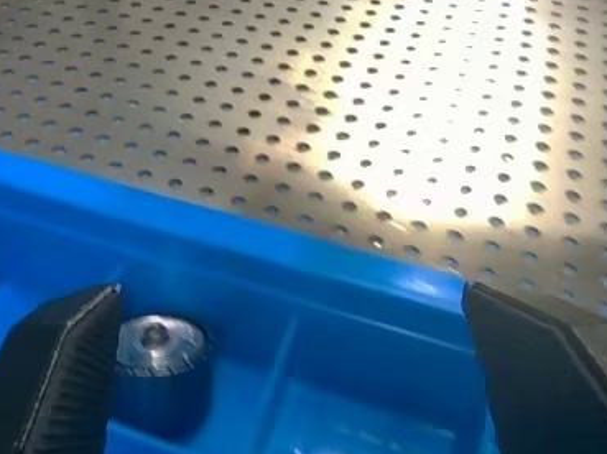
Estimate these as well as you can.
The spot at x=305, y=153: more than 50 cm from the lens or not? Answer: no
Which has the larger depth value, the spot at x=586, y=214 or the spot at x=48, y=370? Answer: the spot at x=586, y=214
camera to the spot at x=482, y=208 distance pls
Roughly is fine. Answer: 30 cm
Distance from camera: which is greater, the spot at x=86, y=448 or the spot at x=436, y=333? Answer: the spot at x=436, y=333
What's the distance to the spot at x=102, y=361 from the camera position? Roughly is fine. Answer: 9 cm
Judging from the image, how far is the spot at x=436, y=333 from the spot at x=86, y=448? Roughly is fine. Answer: 12 cm
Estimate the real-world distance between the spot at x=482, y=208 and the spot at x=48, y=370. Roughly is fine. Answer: 25 cm
